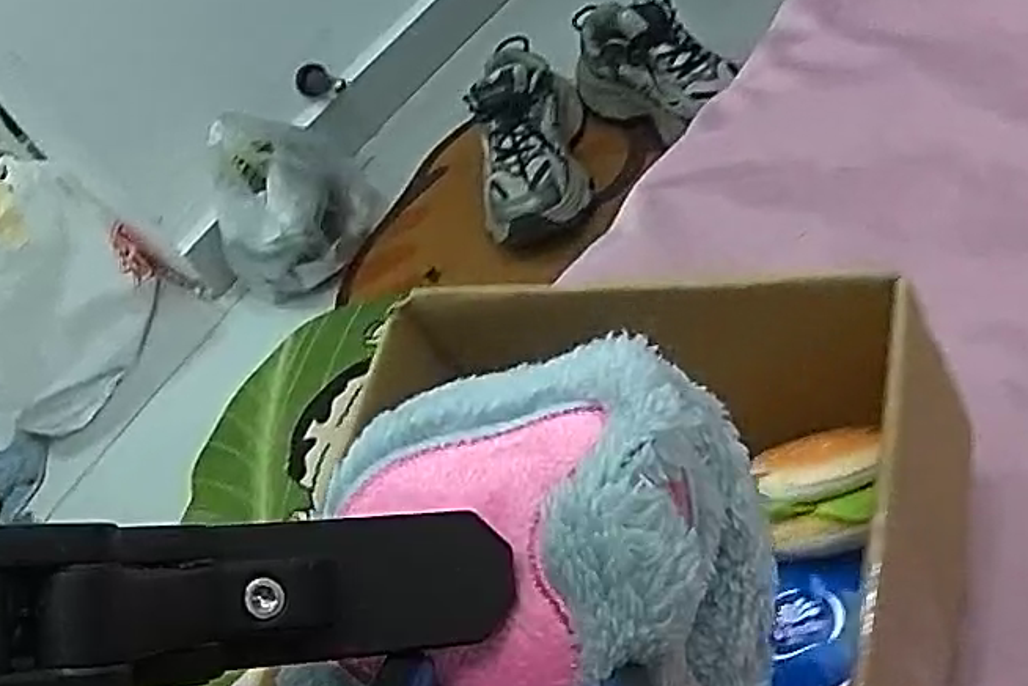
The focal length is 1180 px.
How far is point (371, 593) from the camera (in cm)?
12.4
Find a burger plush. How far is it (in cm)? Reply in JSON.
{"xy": [818, 485], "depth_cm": 29.6}
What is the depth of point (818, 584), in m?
0.303
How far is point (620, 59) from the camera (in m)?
1.154
